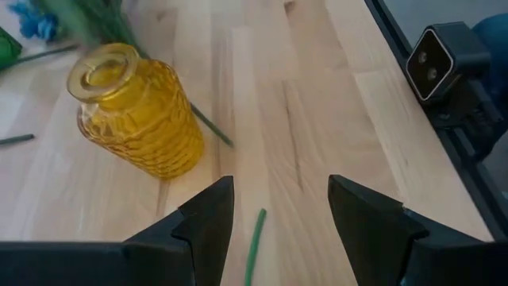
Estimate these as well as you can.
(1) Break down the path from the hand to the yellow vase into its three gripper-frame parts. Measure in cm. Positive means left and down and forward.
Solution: +8.2, -1.7, +5.4
